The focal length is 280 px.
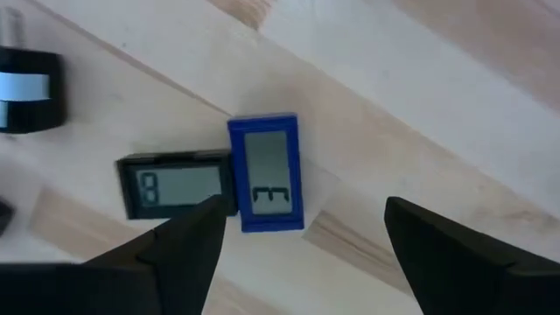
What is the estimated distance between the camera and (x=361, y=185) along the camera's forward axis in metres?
0.163

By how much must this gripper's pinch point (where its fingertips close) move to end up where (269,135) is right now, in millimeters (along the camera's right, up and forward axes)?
(-16, 30, 31)

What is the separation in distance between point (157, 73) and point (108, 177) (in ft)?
0.228

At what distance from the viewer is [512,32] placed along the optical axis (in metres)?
0.138

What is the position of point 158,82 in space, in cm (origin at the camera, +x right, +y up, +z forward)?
(-6.5, 4.1, 15.2)

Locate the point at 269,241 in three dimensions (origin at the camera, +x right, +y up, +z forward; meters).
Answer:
(-0.007, -0.051, 0.175)

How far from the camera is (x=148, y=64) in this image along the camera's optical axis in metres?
0.149

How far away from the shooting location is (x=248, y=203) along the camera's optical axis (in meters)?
0.151

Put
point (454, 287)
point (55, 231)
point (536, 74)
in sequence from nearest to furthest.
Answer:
point (454, 287) → point (536, 74) → point (55, 231)

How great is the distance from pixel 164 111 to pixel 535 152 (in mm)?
204

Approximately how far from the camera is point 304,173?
0.162 metres

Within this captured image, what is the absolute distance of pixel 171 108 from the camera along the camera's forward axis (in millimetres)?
155

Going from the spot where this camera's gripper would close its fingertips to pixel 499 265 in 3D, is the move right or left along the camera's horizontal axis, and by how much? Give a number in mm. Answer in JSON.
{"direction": "right", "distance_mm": 35}

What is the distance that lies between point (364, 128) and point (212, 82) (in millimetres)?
85

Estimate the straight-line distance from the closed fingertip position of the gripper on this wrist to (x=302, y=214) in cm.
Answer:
4.7

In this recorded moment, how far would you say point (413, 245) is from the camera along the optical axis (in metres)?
0.087

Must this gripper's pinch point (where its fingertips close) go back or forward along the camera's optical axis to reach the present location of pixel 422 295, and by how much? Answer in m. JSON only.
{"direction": "back", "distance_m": 0.025}

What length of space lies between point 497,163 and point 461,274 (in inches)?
4.72

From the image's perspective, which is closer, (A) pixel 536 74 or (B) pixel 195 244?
(B) pixel 195 244

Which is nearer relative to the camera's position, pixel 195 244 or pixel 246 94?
pixel 195 244

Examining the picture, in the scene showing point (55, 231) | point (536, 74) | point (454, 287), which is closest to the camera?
point (454, 287)

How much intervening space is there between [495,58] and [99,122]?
21.4 centimetres

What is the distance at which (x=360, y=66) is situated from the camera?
14.5 cm

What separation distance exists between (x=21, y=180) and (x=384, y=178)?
0.712ft

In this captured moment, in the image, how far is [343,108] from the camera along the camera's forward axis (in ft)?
0.497

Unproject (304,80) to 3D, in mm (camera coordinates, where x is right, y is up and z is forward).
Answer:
(12, 41, 148)

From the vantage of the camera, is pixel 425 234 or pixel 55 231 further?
pixel 55 231
